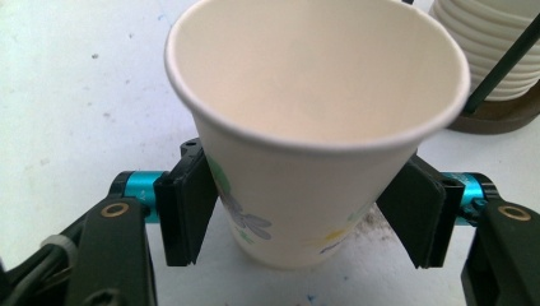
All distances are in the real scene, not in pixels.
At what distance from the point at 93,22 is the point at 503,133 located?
305mm

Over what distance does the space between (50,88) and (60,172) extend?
73 mm

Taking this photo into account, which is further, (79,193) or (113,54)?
(113,54)

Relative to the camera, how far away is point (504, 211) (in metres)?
0.062

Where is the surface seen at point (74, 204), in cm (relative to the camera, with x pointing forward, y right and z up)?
(12.5, -8.9, -2.4)

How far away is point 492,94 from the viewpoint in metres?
0.155

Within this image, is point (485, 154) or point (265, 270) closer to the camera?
point (265, 270)

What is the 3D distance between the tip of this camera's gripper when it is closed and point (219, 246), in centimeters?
4.4

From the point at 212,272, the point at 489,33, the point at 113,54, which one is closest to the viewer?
the point at 212,272

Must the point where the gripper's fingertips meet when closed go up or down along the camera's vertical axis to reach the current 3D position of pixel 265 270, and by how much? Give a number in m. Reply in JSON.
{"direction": "down", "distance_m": 0.039}

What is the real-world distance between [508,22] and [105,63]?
23.5cm

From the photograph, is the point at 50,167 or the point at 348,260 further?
the point at 50,167

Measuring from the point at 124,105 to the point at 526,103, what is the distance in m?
0.238

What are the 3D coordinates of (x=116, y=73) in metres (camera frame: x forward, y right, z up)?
(0.185, -0.103, 0.054)

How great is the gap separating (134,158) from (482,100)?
18.5cm

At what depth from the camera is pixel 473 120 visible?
151 millimetres

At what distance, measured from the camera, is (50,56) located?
19.5 cm

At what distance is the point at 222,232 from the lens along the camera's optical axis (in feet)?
0.389

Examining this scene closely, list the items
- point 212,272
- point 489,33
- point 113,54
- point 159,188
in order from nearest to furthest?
point 159,188, point 212,272, point 489,33, point 113,54

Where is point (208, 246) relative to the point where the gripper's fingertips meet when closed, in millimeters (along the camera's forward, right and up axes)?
(1, -35, -32)

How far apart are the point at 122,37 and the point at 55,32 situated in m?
0.054

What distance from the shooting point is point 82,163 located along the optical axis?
0.455 ft

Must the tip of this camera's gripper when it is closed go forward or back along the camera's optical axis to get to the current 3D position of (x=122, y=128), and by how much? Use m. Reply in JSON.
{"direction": "forward", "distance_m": 0.041}

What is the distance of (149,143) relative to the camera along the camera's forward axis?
0.148m

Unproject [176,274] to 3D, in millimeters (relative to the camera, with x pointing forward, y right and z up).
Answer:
(108, -37, -48)

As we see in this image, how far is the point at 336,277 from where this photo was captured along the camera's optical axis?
10.9 centimetres

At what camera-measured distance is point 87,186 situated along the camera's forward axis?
0.428 ft
